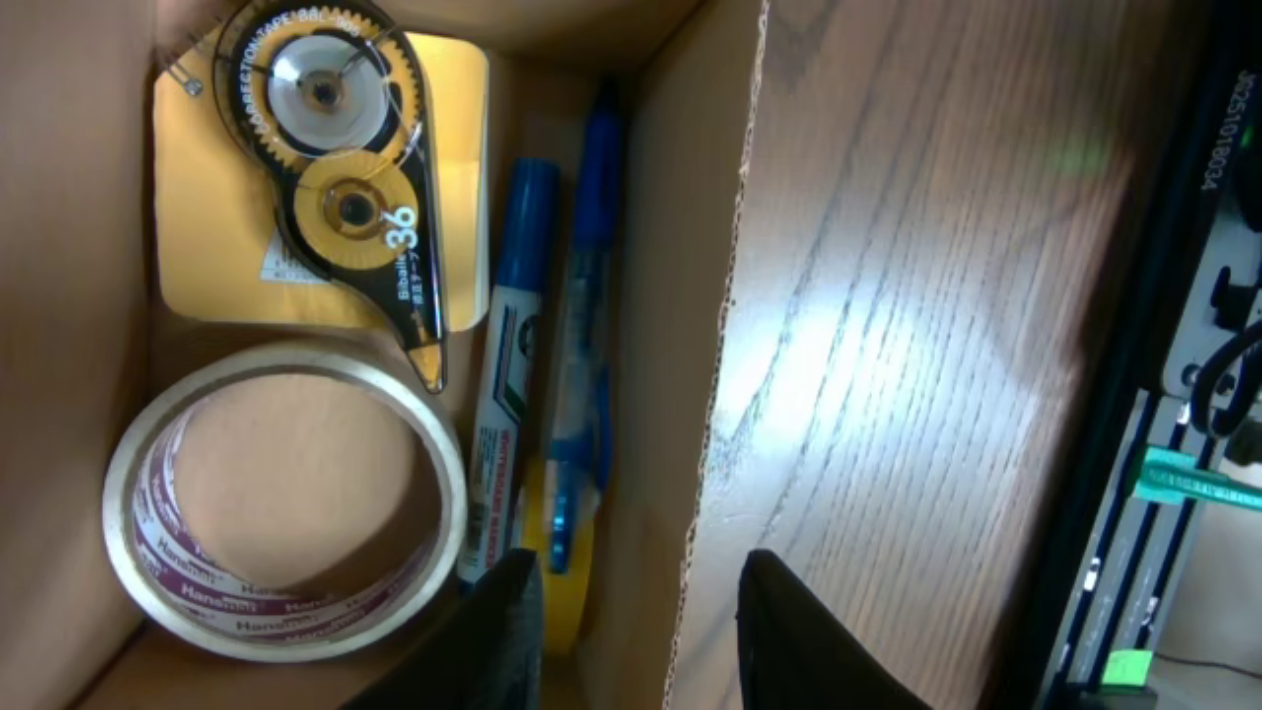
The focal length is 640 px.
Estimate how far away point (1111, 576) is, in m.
0.268
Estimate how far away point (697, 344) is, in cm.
12.8
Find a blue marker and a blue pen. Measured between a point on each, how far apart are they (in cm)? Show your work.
Blue marker: at (533, 204), depth ≈ 18.8 cm
Blue pen: at (580, 446), depth ≈ 18.9 cm
Gap in the image plane ≈ 7.2 cm
Depth gap = 18.9 − 18.8 = 0.1 cm
Straight-line distance = √(gap in the image plane² + depth gap²) = √(7.2² + 0.1²) = 7.2 cm
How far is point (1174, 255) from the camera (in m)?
0.249
